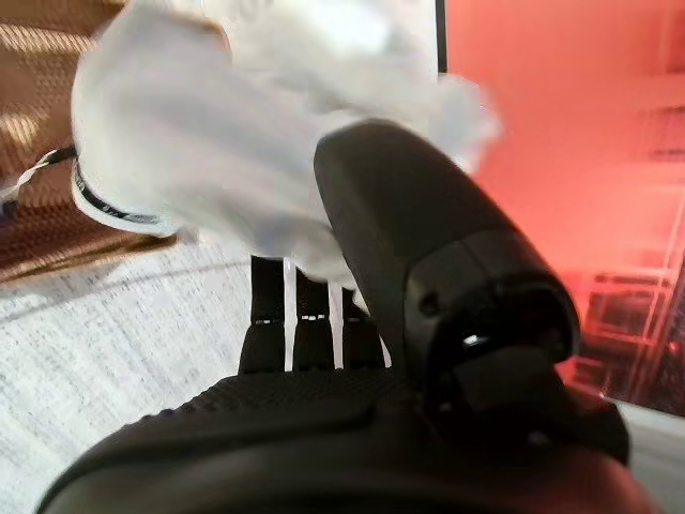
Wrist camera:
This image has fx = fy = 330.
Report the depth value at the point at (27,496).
0.535 metres
